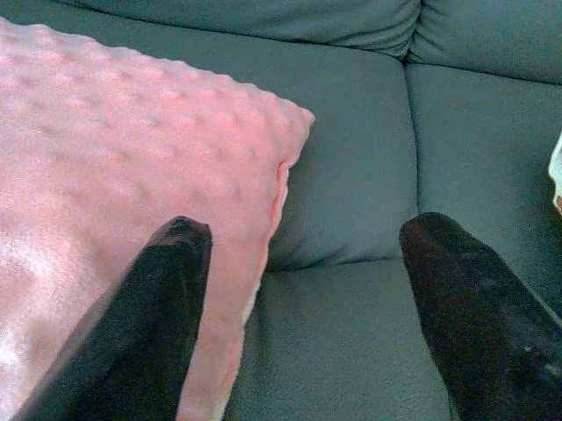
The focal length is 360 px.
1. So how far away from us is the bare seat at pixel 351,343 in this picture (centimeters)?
Around 17.6 centimeters.
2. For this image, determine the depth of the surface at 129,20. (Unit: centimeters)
Around 36.7 centimeters.
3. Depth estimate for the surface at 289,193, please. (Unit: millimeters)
Around 234 millimeters.
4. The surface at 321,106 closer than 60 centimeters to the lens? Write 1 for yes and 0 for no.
1
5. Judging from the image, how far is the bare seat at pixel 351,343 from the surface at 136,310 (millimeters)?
Around 140 millimeters.
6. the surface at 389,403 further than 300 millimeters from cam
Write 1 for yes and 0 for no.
0
